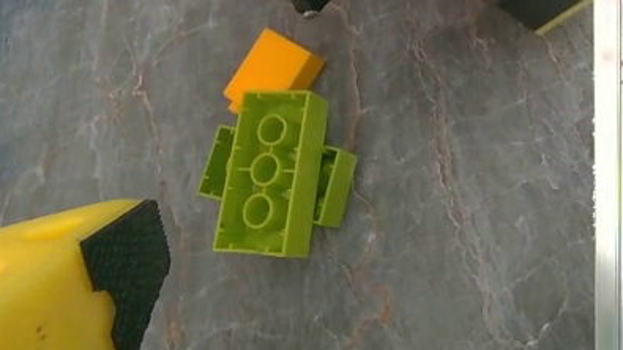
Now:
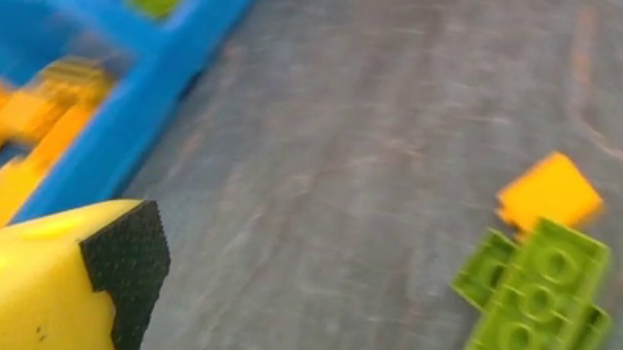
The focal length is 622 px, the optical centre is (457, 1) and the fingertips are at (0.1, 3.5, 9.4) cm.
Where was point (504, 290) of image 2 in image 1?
[233, 172]
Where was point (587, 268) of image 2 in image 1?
[302, 118]
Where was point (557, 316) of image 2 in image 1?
[286, 171]
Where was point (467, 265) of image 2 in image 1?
[208, 168]
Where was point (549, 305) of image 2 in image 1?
[277, 166]
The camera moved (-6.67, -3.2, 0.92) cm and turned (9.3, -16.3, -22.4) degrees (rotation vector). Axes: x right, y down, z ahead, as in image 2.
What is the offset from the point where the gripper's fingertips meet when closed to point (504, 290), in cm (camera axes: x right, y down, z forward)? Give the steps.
Match in image 1: (233, 172)
Lens distortion: small
Without the rotation = (233, 172) rotated by (-9.3, 16.3, 22.4) degrees = (344, 203)
Shift in x = 344 − 504 = -160 px
Pixels from centre = 344 − 457 = -113 px
Depth = (focal length × move right − pixels from centre × move ahead) ÷ shift = (622 × (-6.67) − (-113) × 0.92) ÷ (-160) = (-4148.74 − (-103.96)) ÷ (-160) = -4044.78 ÷ (-160) = 25.3 cm
Right of the camera = (x − centre x) × depth ÷ focal length = (504 − 457) × 25.3 ÷ 622 = 1.9 cm
Down from the camera = (y − centre y) × depth ÷ focal length = (290 − 1) × 25.3 ÷ 622 = 11.8 cm
Offset = (right, down, depth) − fingertips = (1.9, 11.8, 25.3) − (0.1, 3.5, 9.4) = (1.8, 8.3, 15.9) cm
Between the fingers? no
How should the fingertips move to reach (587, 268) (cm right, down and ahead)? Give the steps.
Match in image 1: (302, 118)
Lens distortion: small
Without the rotation = (302, 118) rotated by (-9.3, 16.3, 22.4) degrees = (424, 183)
Shift in x = 424 − 587 = -163 px
Pixels from centre = 424 − 457 = -33 px
Depth = (focal length × move right − pixels from centre × move ahead) ÷ shift = (622 × (-6.67) − (-33) × 0.92) ÷ (-163) = (-4148.74 − (-30.36)) ÷ (-163) = -4118.38 ÷ (-163) = 25.3 cm
Right of the camera = (x − centre x) × depth ÷ focal length = (587 − 457) × 25.3 ÷ 622 = 5.3 cm
Down from the camera = (y − centre y) × depth ÷ focal length = (268 − 1) × 25.3 ÷ 622 = 10.9 cm
Offset = (right, down, depth) − fingertips = (5.3, 10.9, 25.3) − (0.1, 3.5, 9.4) = (5.2, 7.4, 15.9) cm
Between the fingers? no
